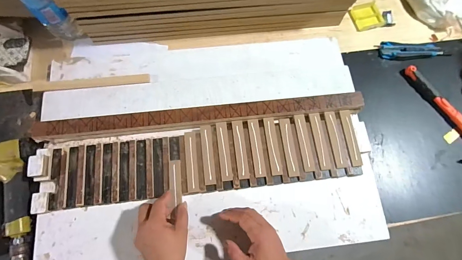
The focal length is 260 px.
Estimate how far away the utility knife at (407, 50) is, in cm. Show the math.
Edges: (378, 51), (443, 51)
True size across the view ≈ 15.0 cm
Size in pixels = 443 - 378 = 65 px
Distance from the camera = focal length × true size / size in pixels = 260 × 15.0 / 65 = 60.0 cm
